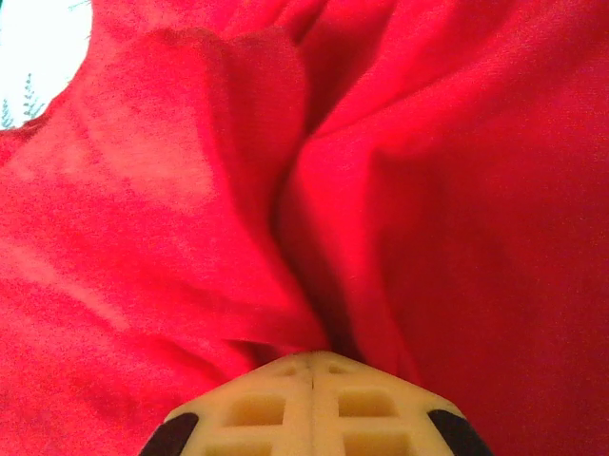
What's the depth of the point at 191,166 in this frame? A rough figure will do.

8 centimetres or so.

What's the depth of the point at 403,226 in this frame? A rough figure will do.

10 centimetres or so.

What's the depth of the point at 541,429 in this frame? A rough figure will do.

9 centimetres or so.

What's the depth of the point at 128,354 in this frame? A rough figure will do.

10 centimetres or so.

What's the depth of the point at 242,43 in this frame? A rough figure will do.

9 centimetres or so.

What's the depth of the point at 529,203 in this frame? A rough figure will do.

9 centimetres or so.

